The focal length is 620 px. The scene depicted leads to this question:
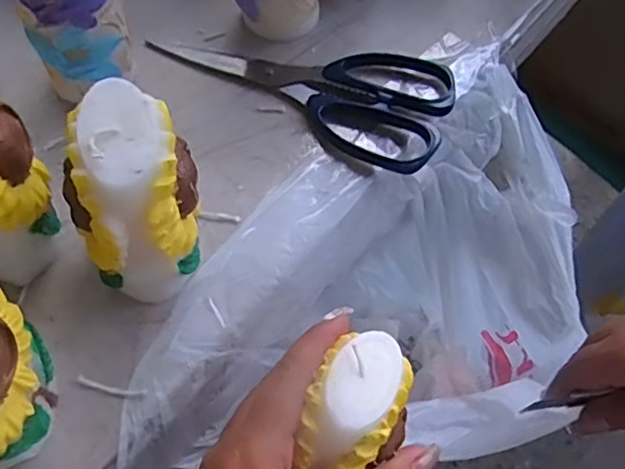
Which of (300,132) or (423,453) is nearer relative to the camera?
(423,453)

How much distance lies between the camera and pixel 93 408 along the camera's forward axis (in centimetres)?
27.3

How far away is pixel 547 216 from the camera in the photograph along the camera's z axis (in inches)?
15.78

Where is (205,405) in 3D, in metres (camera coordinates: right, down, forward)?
(-0.052, 0.083, 0.300)

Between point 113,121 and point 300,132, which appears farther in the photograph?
point 300,132

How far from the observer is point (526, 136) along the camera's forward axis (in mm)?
404

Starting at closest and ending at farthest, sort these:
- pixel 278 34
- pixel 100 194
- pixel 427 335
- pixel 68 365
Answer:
pixel 100 194, pixel 68 365, pixel 278 34, pixel 427 335

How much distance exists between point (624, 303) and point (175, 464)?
1.970 feet

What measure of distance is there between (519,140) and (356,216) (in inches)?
5.41

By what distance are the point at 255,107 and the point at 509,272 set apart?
207 mm

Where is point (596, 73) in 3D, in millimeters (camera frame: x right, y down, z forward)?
(300, -171, 654)

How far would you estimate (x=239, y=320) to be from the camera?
0.30m

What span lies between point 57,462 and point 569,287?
0.31m

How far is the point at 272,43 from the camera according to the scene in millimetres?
379

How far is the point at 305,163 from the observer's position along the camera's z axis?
0.34 metres

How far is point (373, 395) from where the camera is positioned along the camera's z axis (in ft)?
0.84

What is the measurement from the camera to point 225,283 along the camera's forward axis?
30.4cm

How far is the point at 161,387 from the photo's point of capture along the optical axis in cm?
27.8

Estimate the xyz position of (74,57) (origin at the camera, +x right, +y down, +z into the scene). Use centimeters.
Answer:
(-12.4, -9.2, 32.2)

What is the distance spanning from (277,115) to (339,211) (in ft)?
0.23

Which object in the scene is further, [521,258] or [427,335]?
[427,335]

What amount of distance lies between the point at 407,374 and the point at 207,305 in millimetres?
100

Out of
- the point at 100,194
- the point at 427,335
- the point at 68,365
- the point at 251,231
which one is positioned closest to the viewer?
the point at 100,194
